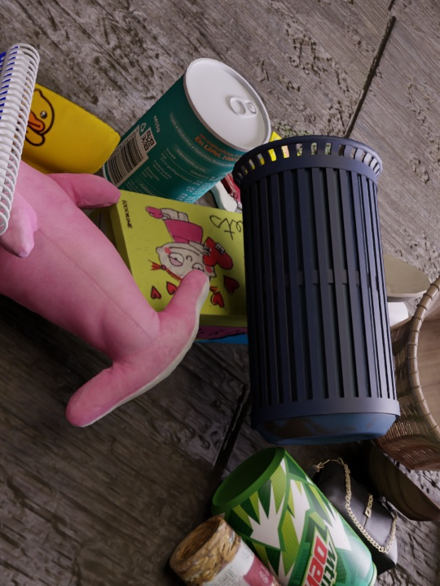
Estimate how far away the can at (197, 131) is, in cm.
73.5
